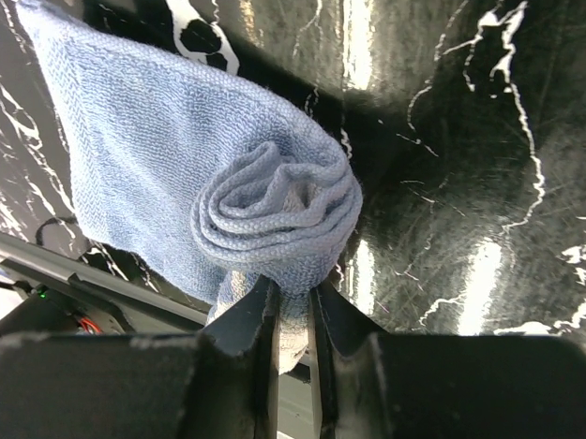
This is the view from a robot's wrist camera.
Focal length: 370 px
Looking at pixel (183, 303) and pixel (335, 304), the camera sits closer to pixel (335, 304).
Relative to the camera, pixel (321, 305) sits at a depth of 10 cm.
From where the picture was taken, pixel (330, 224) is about 11 cm away.
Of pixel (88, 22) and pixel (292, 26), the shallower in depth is pixel (292, 26).
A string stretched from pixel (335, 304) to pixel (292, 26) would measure 8 cm.
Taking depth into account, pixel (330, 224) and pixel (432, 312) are 7 cm apart.
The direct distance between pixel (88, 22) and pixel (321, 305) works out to 14 cm.
